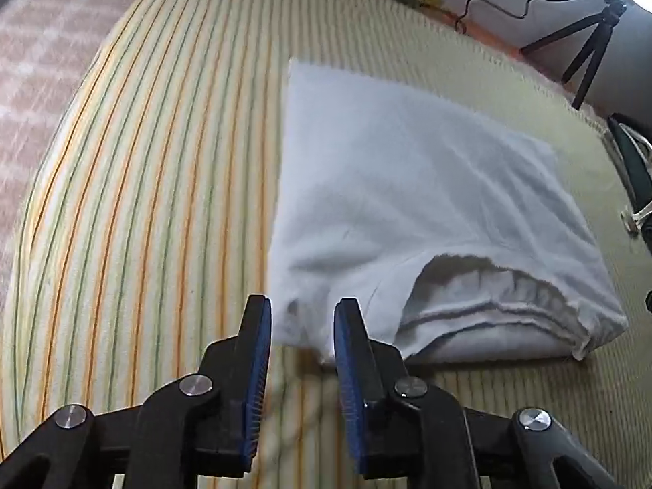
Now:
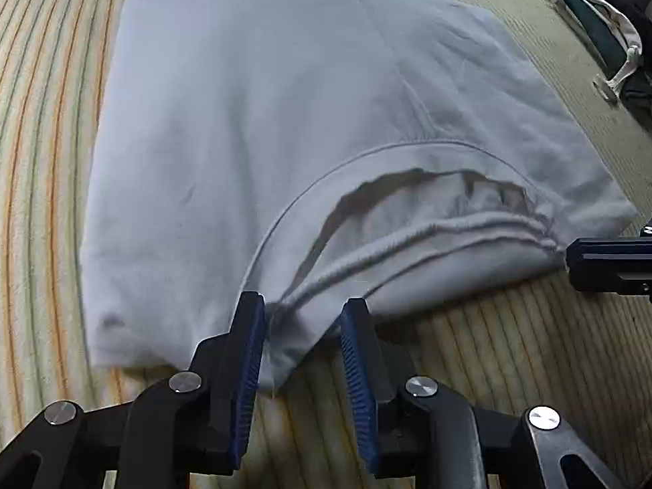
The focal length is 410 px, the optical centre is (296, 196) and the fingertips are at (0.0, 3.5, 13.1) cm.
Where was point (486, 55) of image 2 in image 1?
[542, 183]
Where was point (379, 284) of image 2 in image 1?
[452, 332]
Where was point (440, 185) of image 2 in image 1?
[496, 278]
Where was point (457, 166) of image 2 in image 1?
[511, 265]
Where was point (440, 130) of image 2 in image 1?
[502, 240]
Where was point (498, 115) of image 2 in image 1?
[545, 230]
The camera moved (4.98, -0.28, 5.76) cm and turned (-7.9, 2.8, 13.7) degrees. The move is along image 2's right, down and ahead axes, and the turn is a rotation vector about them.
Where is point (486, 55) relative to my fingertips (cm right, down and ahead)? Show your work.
Match in image 1: (542, 183)
Lens distortion: too large to triangulate
Estimated depth ≈ 22.8 cm
Right of the camera ≈ 12.0 cm
Down from the camera ≈ -8.9 cm
From the fingertips = (right, down, depth) - fingertips = (12.0, -8.9, 22.8) - (0.0, 3.5, 13.1) = (12.0, -12.4, 9.7) cm
Is that point where the fingertips would close? no
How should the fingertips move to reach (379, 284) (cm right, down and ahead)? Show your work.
Match in image 1: (452, 332)
Lens distortion: too large to triangulate
Estimated depth ≈ 14.1 cm
Right of the camera = (x - centre x) * depth / focal length = (379 - 296) * 14.1 / 410 = 2.9 cm
Down from the camera = (y - centre y) * depth / focal length = (284 - 196) * 14.1 / 410 = 3.0 cm
From the fingertips = (right, down, depth) - fingertips = (2.9, 3.0, 14.1) - (0.0, 3.5, 13.1) = (2.9, -0.5, 1.0) cm
Is that point where the fingertips would close? maybe
